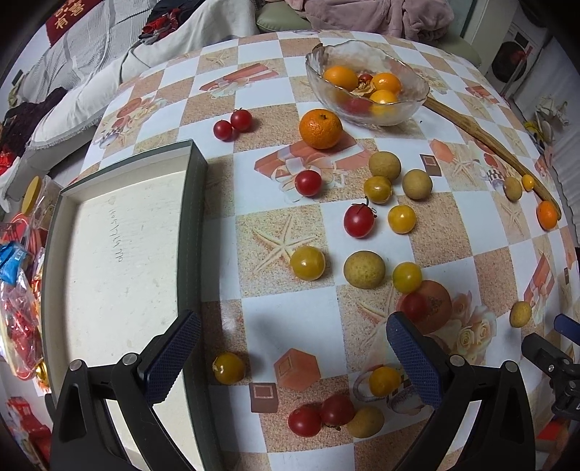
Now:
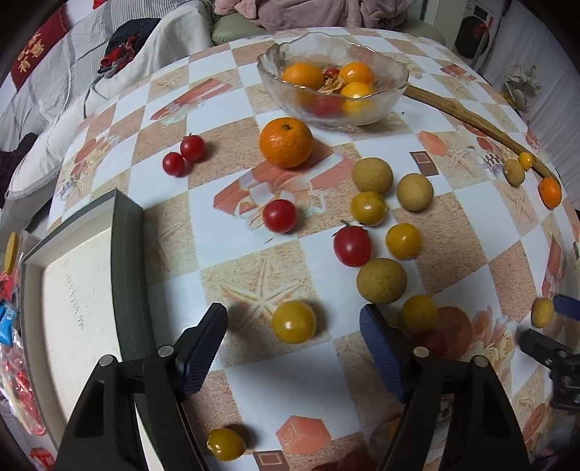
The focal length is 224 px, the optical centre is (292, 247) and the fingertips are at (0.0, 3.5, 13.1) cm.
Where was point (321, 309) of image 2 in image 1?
[329, 259]
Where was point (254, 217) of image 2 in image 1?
[287, 182]
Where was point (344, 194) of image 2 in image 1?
[360, 177]
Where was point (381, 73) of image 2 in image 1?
[407, 85]
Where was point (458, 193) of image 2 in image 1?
[455, 194]
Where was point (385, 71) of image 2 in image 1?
[410, 84]
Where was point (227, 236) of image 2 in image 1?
[262, 193]
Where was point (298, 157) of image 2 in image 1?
[328, 141]
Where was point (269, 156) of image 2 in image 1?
[306, 137]
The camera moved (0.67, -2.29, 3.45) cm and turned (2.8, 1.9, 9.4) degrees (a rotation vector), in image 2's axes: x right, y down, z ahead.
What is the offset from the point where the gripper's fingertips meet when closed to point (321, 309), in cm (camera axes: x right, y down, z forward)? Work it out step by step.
In image 1: (329, 259)
Lens distortion: small
Corrected for the turn = (329, 259) rotated by (-2.8, -1.9, -9.4) degrees = (324, 264)
Parallax in y = 264 - 309 = -45 px
Pixels from centre = 264 - 247 = 17 px
Depth = (focal length * move down - pixels from centre * move ahead) / parallax = (224 * (-2.29) - 17 * 3.45) / (-45) = (-512.96 - 58.65) / (-45) = -571.61 / (-45) = 12.7 cm
Right of the camera = (x - centre x) * depth / focal length = (321 - 292) * 12.7 / 224 = 1.6 cm
Down from the camera = (y - centre y) * depth / focal length = (309 - 247) * 12.7 / 224 = 3.5 cm
Offset = (right, down, depth) - fingertips = (1.6, 3.5, 12.7) - (0.0, 3.5, 13.1) = (1.6, 0.0, -0.4) cm
Between the fingers? yes
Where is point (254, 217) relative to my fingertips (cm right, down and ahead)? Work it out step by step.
In image 1: (287, 182)
Lens distortion: too large to triangulate
Estimated depth ≈ 14.3 cm
Right of the camera = (x - centre x) * depth / focal length = (254 - 292) * 14.3 / 224 = -2.4 cm
Down from the camera = (y - centre y) * depth / focal length = (217 - 247) * 14.3 / 224 = -1.9 cm
Offset = (right, down, depth) - fingertips = (-2.4, -1.9, 14.3) - (0.0, 3.5, 13.1) = (-2.4, -5.4, 1.2) cm
Between the fingers? no
